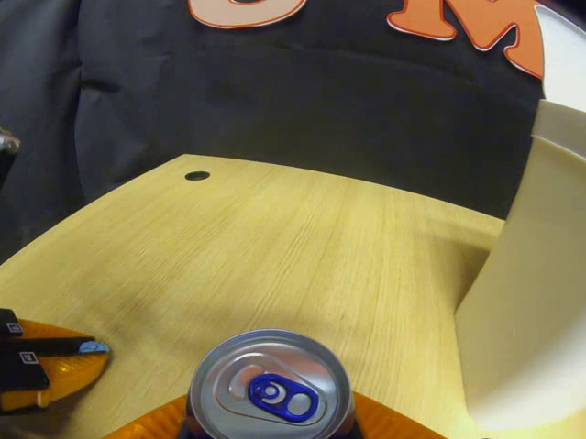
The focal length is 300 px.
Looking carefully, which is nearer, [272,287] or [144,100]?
[272,287]

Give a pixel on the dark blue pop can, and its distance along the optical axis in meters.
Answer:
(270, 400), 0.092 meters

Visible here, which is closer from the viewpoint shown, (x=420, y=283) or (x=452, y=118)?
(x=420, y=283)

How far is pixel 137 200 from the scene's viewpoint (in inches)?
19.20

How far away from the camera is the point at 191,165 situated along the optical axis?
0.659m

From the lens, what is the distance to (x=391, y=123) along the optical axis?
0.535 m

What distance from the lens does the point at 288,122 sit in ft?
1.987

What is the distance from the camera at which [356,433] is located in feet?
0.282

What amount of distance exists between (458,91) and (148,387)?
659 millimetres

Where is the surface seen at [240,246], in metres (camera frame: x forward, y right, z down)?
(0.381, -0.068, 0.039)

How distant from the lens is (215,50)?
0.527 metres

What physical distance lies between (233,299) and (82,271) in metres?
0.206

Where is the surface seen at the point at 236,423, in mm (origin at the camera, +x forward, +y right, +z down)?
(83, -20, 84)

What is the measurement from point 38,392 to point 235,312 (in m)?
0.203

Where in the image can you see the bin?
[580,280]

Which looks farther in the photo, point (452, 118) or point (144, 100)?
point (144, 100)

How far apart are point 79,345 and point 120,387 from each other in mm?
53

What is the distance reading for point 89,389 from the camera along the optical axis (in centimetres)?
16.5

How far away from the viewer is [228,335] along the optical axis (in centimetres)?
24.7
